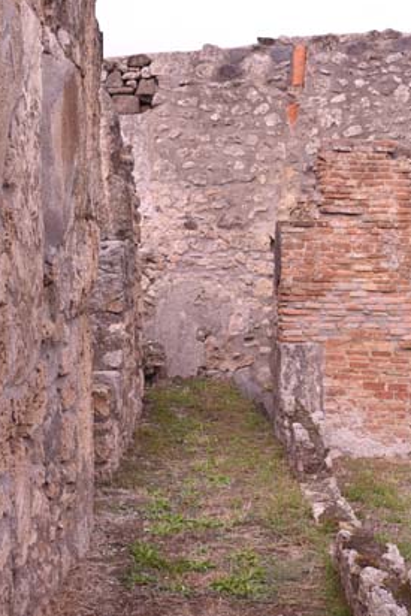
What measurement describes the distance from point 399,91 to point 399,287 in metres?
3.96

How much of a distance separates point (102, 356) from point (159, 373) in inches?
154

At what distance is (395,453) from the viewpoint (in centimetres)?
797

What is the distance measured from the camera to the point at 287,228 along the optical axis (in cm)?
795

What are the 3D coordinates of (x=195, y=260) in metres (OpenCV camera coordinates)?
(-0.12, -0.54, 11.69)

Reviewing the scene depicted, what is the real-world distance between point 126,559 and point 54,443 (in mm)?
916

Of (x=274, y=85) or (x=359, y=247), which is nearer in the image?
(x=359, y=247)

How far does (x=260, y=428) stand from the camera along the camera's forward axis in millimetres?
8344

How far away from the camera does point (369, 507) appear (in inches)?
247

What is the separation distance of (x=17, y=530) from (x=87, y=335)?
1.64m

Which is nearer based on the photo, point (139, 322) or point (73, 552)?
point (73, 552)

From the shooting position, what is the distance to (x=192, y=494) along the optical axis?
19.7 feet

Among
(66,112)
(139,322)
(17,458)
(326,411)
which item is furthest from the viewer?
(139,322)

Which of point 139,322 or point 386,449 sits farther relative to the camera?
point 139,322

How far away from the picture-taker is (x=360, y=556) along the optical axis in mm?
4288

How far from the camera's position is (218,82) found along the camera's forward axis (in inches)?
454

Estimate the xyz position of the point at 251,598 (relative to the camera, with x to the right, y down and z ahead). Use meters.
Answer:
(0.20, 1.22, 4.30)

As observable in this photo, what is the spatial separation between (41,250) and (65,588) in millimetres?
1458

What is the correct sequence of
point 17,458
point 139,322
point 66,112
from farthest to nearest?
1. point 139,322
2. point 66,112
3. point 17,458

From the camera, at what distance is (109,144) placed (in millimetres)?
9377

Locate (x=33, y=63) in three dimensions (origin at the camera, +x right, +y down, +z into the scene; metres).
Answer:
(-0.60, -0.86, 3.60)

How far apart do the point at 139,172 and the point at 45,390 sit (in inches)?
319

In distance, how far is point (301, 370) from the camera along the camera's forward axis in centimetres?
778
